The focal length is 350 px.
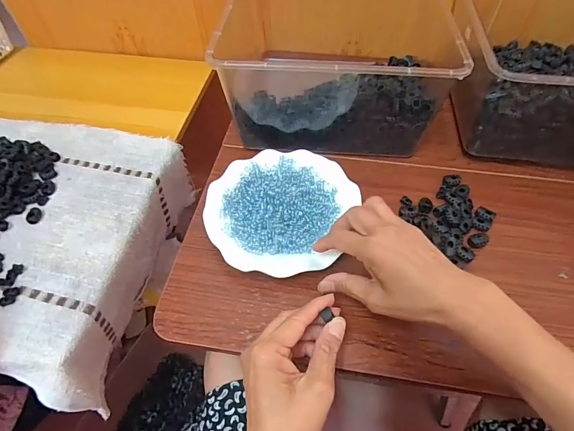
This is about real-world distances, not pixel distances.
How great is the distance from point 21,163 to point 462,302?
58.4 centimetres

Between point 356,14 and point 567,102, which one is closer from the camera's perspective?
point 567,102

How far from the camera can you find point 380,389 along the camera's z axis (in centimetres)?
78.6

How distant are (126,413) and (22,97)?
0.651m

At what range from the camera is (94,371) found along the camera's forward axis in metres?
0.430

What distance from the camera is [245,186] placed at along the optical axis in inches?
16.99

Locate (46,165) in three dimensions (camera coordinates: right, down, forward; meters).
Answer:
(-0.351, -0.073, 0.515)

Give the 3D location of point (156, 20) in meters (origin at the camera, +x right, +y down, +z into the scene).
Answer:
(-0.247, -0.370, 0.669)

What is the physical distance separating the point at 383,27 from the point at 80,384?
69.3cm

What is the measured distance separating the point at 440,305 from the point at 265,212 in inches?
8.20

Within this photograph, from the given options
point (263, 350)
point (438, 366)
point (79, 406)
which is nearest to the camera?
point (263, 350)

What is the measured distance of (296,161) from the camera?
1.546ft

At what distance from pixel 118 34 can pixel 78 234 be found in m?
0.450

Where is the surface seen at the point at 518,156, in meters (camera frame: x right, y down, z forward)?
(0.308, -0.078, 0.470)

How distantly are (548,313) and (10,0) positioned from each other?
3.262 feet

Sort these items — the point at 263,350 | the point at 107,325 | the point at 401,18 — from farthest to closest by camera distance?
1. the point at 401,18
2. the point at 107,325
3. the point at 263,350

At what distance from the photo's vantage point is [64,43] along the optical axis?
2.306 feet

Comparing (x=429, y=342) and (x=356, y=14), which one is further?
(x=356, y=14)

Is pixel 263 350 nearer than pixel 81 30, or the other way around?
pixel 263 350

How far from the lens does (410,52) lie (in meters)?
0.634

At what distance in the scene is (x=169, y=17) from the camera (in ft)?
2.166

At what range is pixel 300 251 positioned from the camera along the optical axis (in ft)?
1.294

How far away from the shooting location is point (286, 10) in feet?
2.045
